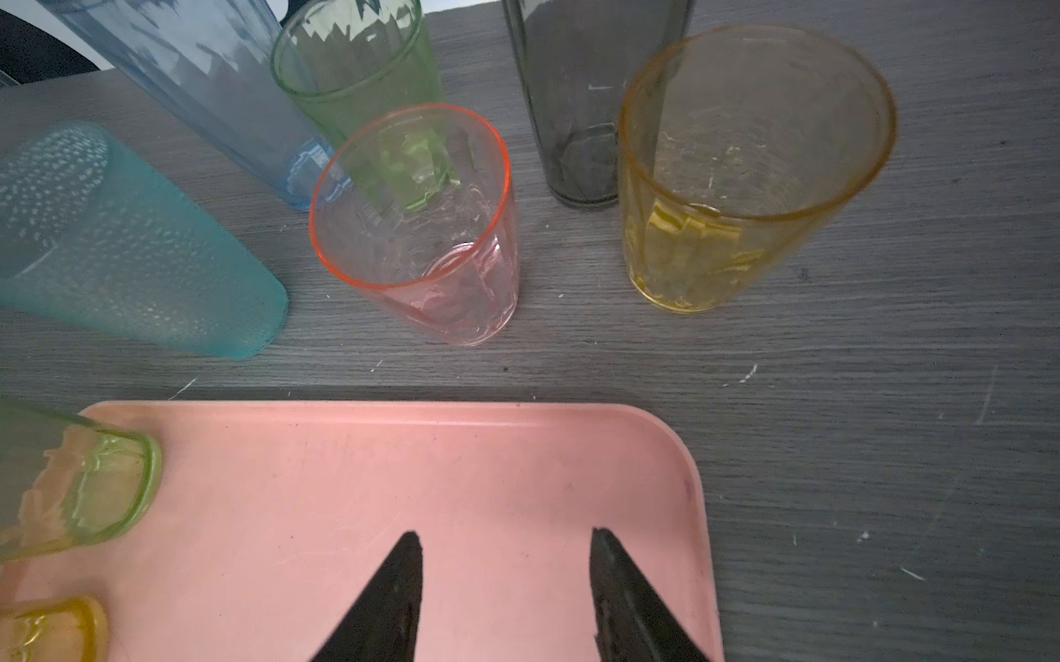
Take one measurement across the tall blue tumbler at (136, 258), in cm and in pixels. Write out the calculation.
Actual size ≈ 7.4 cm
Endpoints: (118, 334), (158, 174)
Size in pixels = √((158 - 118)² + (334 - 174)²) = 165 px
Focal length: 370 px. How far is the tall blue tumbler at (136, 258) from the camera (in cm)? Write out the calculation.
Depth = focal length · actual size / size in pixels = 370 · 7.4 / 165 = 16.6 cm
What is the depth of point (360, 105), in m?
0.181
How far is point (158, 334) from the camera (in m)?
0.189
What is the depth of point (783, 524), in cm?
16.0
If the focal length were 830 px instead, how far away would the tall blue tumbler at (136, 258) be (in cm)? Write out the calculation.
Depth = focal length · actual size / size in pixels = 830 · 7.4 / 165 = 37.2 cm
